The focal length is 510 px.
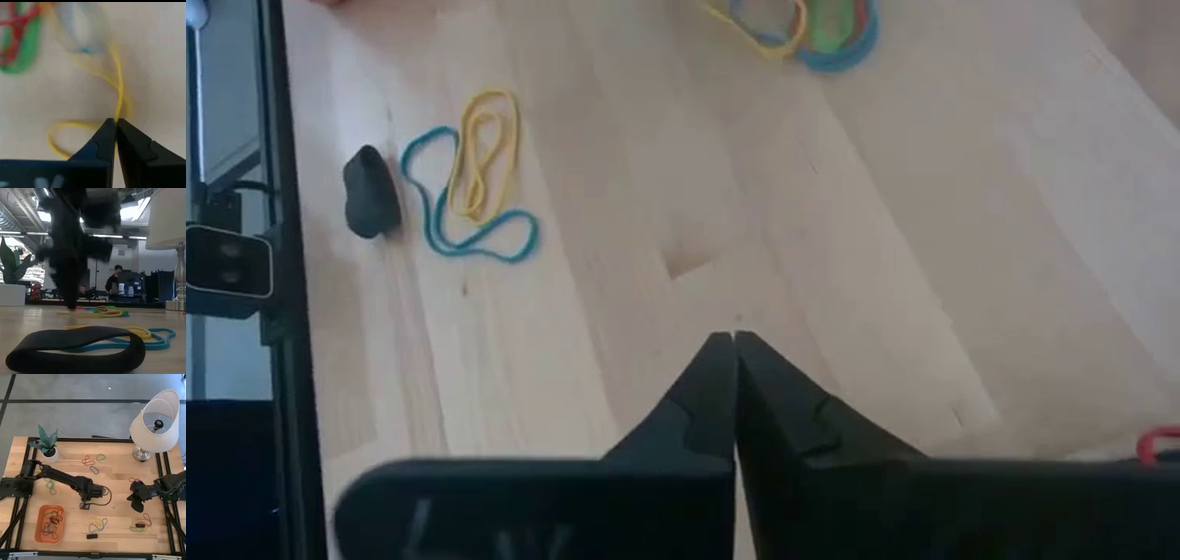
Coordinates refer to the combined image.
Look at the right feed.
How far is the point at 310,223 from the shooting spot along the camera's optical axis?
335mm

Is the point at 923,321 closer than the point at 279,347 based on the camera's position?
Yes

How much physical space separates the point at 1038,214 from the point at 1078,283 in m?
0.028

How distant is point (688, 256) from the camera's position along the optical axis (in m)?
0.228

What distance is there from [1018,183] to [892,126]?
52 mm

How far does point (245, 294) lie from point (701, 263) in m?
0.277

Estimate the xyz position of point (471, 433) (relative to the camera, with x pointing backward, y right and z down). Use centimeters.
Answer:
(-25.1, -10.5, 7.8)

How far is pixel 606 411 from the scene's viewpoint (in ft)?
0.743

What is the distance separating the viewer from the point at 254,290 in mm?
301

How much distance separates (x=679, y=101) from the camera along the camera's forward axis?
0.811 ft

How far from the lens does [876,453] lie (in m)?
0.058

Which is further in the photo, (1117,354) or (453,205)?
(453,205)

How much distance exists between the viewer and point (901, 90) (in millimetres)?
208

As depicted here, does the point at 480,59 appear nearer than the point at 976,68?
No

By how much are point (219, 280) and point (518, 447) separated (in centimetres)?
21.2

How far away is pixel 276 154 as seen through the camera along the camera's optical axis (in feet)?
1.187

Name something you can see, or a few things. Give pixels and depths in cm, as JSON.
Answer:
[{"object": "small black block", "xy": [369, 190], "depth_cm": 29.5}]

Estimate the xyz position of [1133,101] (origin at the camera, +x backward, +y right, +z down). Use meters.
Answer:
(-0.177, 0.161, -0.063)
